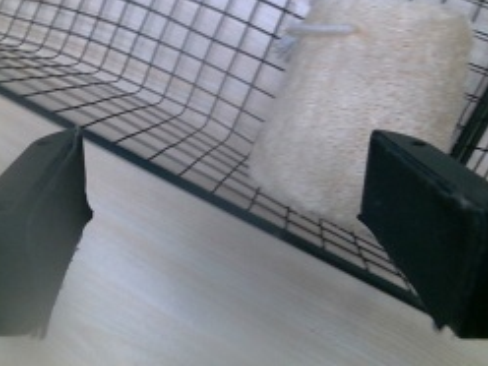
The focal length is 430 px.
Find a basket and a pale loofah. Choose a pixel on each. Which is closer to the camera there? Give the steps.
Basket: pixel (107, 2), depth ~ 23.4 cm
Pale loofah: pixel (376, 71), depth ~ 13.8 cm
Comparison: 13.8 < 23.4
Answer: pale loofah
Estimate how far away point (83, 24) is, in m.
0.239
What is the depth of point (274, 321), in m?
0.211
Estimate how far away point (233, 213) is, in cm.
13.5
